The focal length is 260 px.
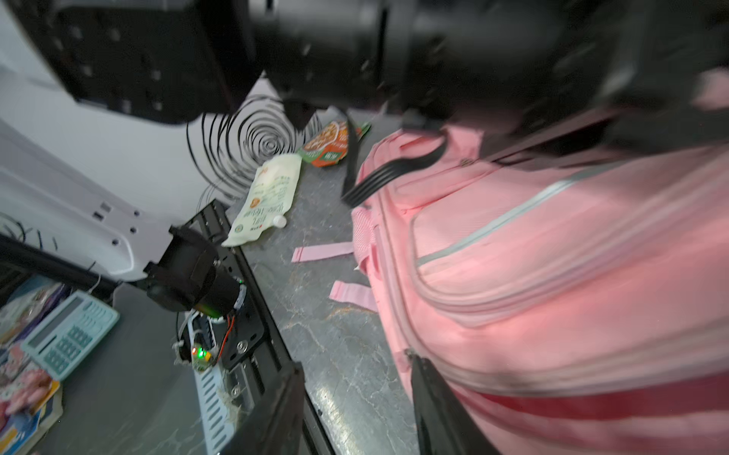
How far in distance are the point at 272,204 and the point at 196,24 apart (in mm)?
463

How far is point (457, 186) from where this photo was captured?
0.216 m

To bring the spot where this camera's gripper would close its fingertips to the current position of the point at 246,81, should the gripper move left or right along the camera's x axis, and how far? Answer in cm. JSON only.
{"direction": "left", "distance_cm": 4.3}

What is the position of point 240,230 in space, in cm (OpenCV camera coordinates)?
(-23.2, 0.9, 50.9)

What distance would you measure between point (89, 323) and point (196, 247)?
408 millimetres

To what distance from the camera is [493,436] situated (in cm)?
13.4

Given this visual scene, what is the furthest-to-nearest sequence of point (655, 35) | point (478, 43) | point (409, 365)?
point (409, 365) > point (478, 43) > point (655, 35)

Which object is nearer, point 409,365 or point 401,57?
point 401,57

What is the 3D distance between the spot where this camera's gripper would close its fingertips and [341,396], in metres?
0.224

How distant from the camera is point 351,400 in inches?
10.74

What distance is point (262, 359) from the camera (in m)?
0.340

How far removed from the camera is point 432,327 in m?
0.162

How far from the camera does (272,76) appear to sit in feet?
0.340

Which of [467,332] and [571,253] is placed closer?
[571,253]

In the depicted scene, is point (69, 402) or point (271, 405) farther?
point (69, 402)

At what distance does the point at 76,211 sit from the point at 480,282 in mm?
331

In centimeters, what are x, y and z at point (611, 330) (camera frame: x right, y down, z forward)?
(10.4, 4.0, 10.3)

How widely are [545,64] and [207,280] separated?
400mm

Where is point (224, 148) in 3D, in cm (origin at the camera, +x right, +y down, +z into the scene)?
(-31.1, -17.1, 60.1)

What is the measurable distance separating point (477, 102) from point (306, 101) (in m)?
0.069

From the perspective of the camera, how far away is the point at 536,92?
0.081 metres

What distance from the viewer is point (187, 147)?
561 mm

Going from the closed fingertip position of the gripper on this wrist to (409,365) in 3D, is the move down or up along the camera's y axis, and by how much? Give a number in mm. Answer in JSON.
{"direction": "down", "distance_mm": 39}

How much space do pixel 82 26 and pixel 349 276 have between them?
1.042ft

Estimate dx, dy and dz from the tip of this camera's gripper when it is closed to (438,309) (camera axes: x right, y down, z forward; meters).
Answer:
(0.053, -0.001, 0.065)

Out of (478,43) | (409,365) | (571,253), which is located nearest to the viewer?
(478,43)

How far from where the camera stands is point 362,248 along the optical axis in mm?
305
